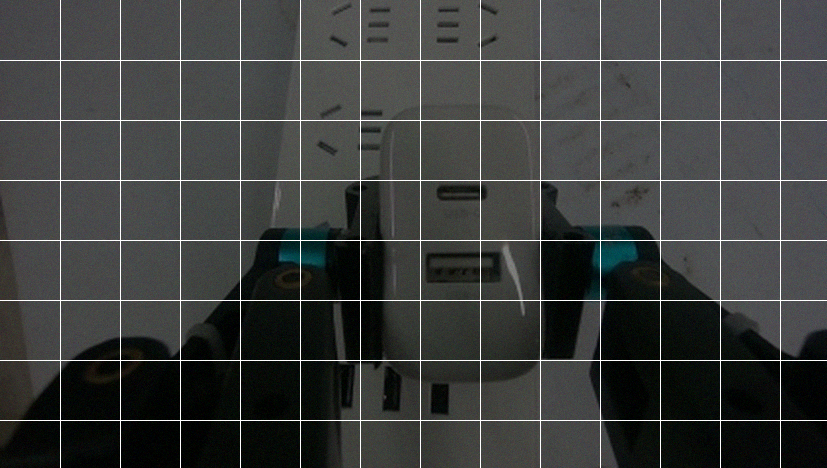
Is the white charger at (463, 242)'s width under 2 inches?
Yes
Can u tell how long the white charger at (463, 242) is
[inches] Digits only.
2.4
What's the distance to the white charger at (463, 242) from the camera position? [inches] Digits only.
3.6
